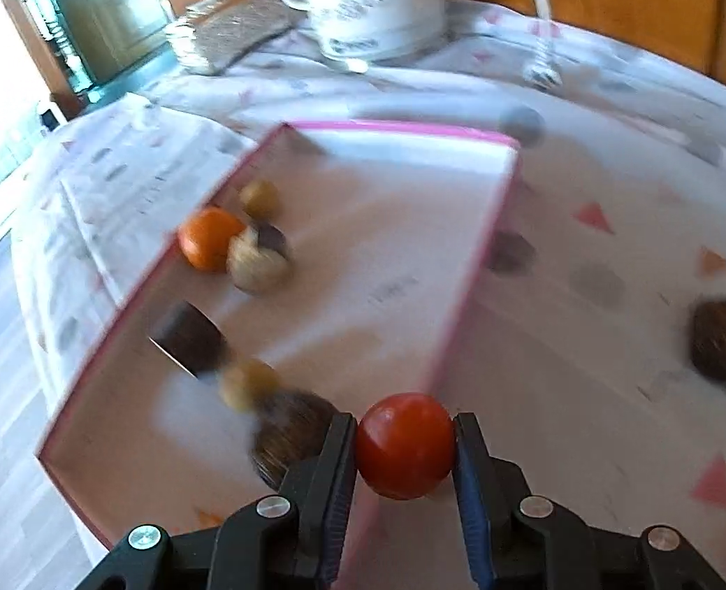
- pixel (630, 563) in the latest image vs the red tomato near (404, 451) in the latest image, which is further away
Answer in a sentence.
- Comparing the red tomato near (404, 451) in the latest image and pixel (630, 563) in the latest image, the more distant object is the red tomato near (404, 451) in the latest image.
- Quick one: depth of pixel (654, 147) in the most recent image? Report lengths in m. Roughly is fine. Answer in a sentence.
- The distance between the lens and pixel (654, 147) in the most recent image is 0.23 m.
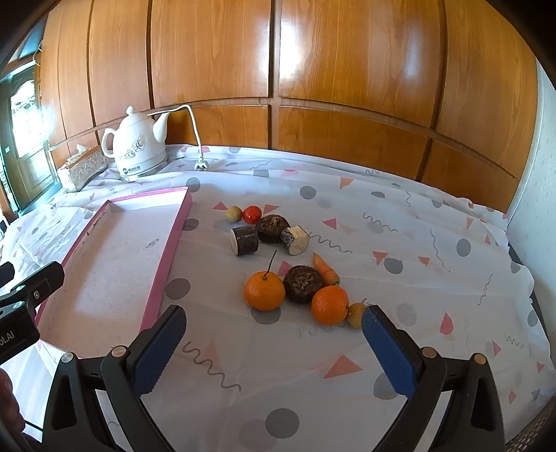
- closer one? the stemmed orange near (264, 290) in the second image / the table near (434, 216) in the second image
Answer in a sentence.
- Of the stemmed orange near (264, 290) in the second image and the table near (434, 216) in the second image, nearest the camera position is the stemmed orange.
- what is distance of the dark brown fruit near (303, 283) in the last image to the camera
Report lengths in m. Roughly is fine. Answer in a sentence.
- The camera is separated from the dark brown fruit near (303, 283) in the last image by 0.22 m.
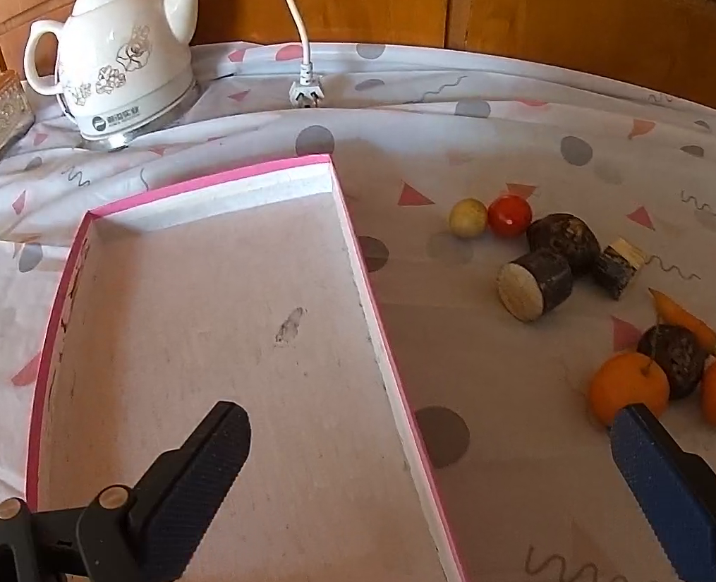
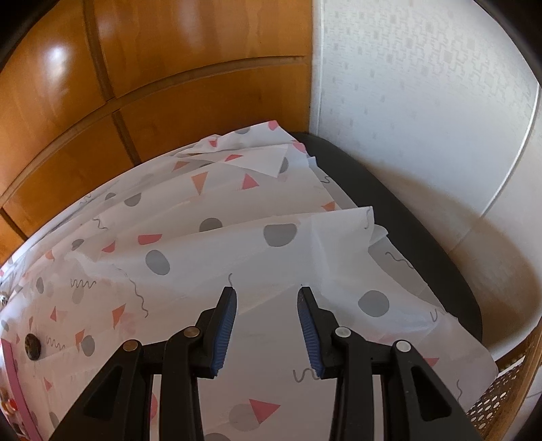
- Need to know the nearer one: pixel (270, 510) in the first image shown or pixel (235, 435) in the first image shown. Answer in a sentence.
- Comparing how far pixel (270, 510) in the first image shown and pixel (235, 435) in the first image shown are from the camera, the nearer is pixel (270, 510) in the first image shown.
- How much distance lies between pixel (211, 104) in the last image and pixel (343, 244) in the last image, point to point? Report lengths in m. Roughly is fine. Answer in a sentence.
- A string stretched from pixel (211, 104) in the last image to pixel (343, 244) in the last image would measure 0.33 m.
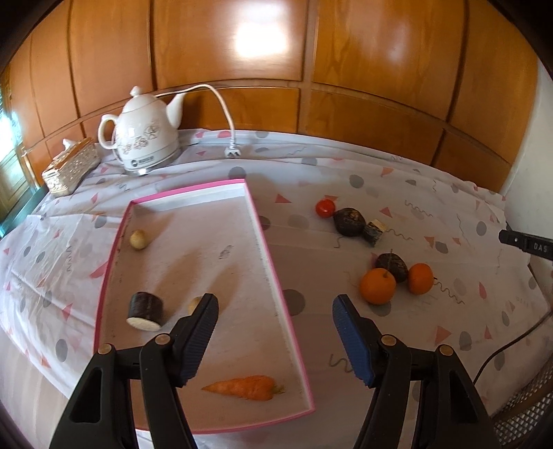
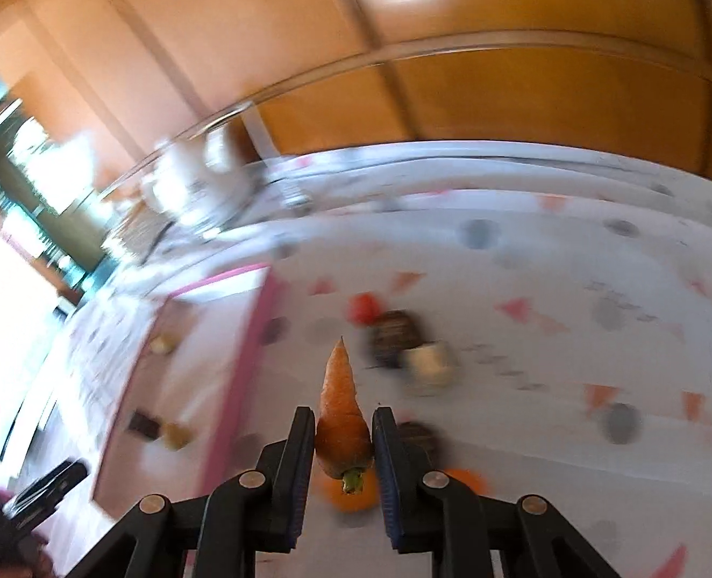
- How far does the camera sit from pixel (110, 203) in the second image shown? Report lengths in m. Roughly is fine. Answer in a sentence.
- The depth of pixel (110, 203) in the second image shown is 0.33 m.
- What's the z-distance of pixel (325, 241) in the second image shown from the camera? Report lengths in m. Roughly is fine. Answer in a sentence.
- Pixel (325, 241) in the second image shown appears at a camera distance of 0.30 m.
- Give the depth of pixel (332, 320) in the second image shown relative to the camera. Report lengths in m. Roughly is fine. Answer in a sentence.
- Pixel (332, 320) in the second image shown lies at roughly 0.19 m from the camera.
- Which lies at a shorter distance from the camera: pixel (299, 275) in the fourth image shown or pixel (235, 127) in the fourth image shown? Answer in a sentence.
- Between pixel (299, 275) in the fourth image shown and pixel (235, 127) in the fourth image shown, the one closer to the camera is pixel (299, 275) in the fourth image shown.
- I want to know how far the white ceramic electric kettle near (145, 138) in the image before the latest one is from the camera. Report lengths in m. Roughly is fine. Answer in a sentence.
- From the look of it, the white ceramic electric kettle near (145, 138) in the image before the latest one is 0.33 m from the camera.
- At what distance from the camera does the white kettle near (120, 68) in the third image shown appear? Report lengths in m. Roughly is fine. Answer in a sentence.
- In camera coordinates, the white kettle near (120, 68) in the third image shown has a depth of 0.33 m.
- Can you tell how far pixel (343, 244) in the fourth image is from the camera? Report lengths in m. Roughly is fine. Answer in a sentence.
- The z-distance from the camera to pixel (343, 244) in the fourth image is 0.19 m.
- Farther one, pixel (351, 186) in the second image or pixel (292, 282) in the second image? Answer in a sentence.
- For pixel (351, 186) in the second image versus pixel (292, 282) in the second image, the deeper object is pixel (351, 186) in the second image.
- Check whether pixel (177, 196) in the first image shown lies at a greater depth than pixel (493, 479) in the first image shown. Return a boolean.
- true
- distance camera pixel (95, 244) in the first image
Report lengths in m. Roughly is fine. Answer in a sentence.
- Pixel (95, 244) in the first image has a depth from the camera of 0.35 m.
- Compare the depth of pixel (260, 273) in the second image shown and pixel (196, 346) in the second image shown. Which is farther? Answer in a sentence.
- Of the two, pixel (260, 273) in the second image shown and pixel (196, 346) in the second image shown, the farther is pixel (260, 273) in the second image shown.
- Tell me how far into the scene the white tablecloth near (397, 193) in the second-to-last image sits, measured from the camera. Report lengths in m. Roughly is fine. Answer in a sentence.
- The distance from the camera to the white tablecloth near (397, 193) in the second-to-last image is 0.37 m.
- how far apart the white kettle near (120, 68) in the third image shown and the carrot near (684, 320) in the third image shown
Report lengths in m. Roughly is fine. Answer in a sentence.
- Taking depth into account, the white kettle near (120, 68) in the third image shown and the carrot near (684, 320) in the third image shown are 0.50 m apart.
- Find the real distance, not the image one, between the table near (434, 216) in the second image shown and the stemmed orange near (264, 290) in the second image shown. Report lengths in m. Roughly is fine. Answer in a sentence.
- Going straight from the table near (434, 216) in the second image shown to the stemmed orange near (264, 290) in the second image shown covers 0.37 m.
